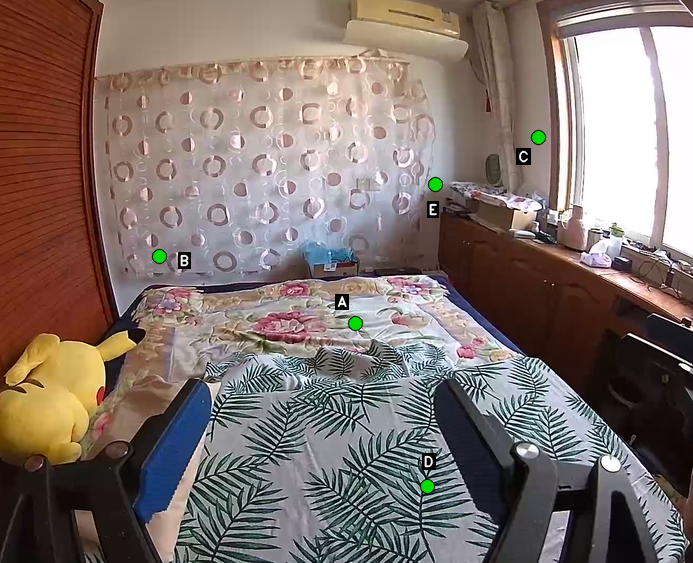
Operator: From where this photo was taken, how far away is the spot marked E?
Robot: About 2.26 meters
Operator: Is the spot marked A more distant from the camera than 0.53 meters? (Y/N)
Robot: Y
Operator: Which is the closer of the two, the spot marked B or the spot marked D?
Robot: The spot marked D
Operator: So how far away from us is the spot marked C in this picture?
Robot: About 1.75 meters
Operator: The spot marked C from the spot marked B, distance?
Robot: About 2.67 meters
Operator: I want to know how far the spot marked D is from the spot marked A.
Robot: About 0.93 meters
